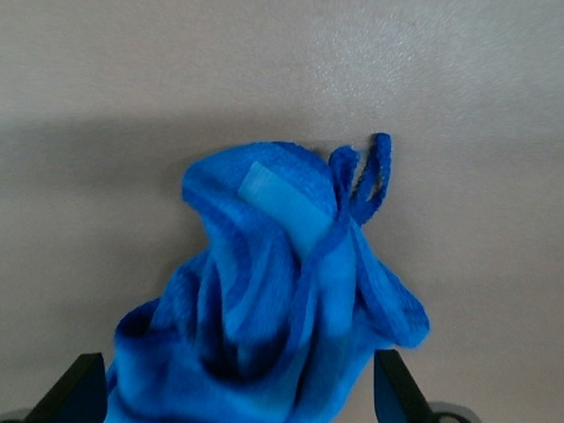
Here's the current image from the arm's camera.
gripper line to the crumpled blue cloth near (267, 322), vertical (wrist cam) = Up: 2.0 centimeters.
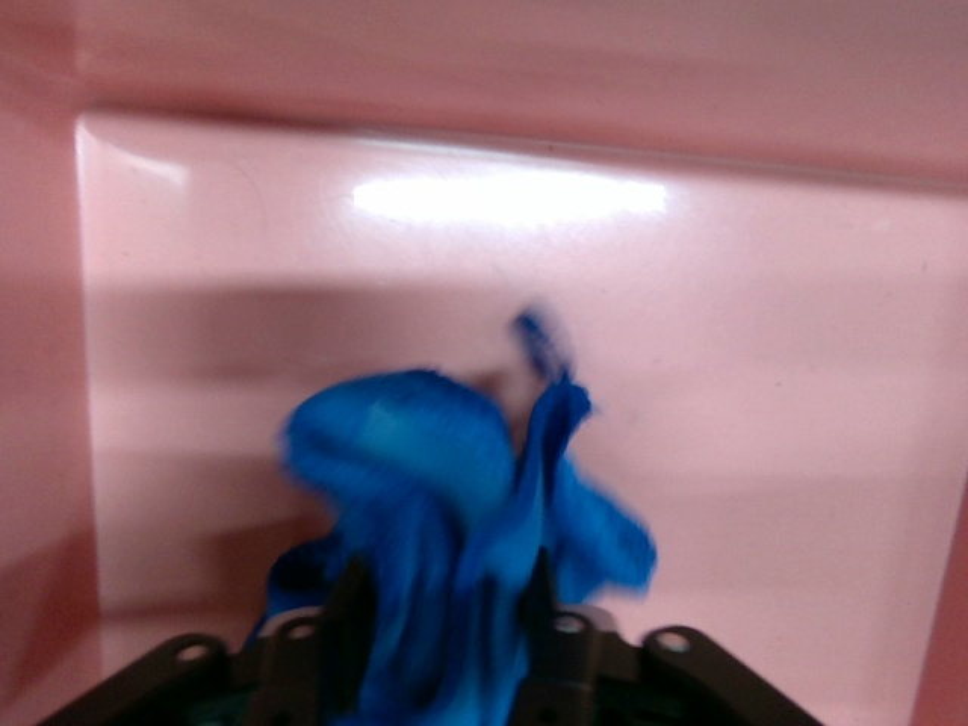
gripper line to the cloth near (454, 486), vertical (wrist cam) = Up: 3.4 centimeters.
